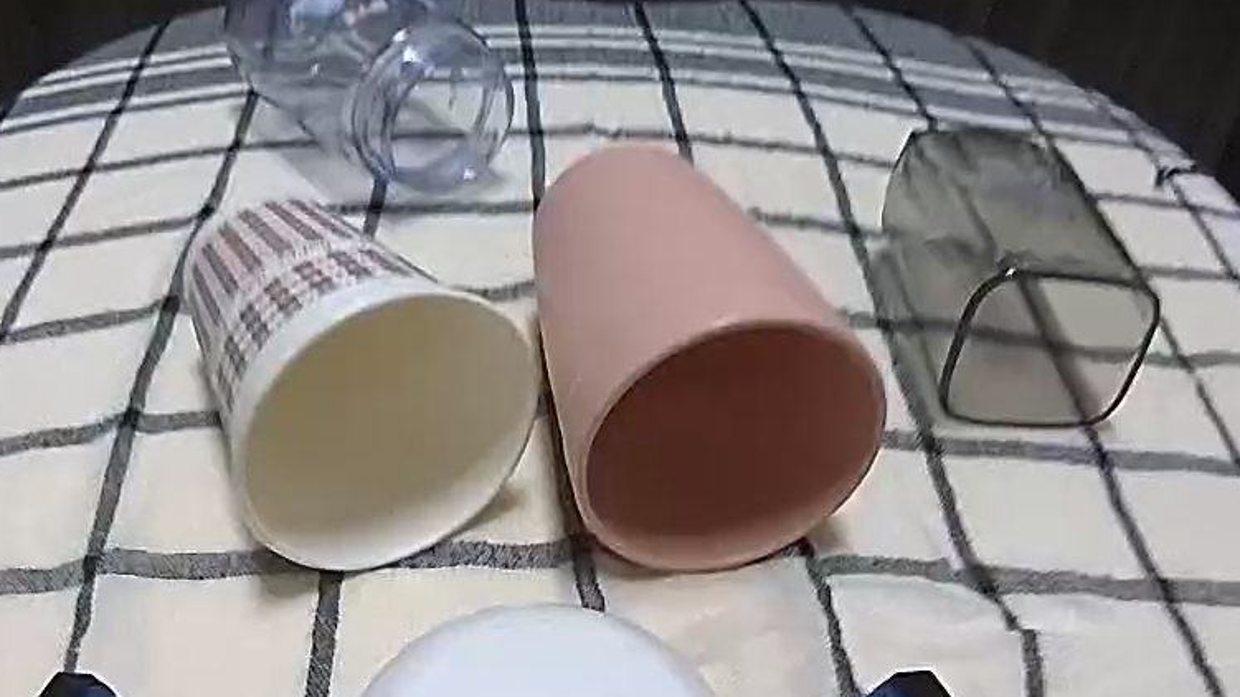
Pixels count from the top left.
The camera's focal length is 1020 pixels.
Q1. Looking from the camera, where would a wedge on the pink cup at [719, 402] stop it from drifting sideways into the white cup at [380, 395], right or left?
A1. left

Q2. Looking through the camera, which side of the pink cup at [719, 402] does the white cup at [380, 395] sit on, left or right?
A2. left

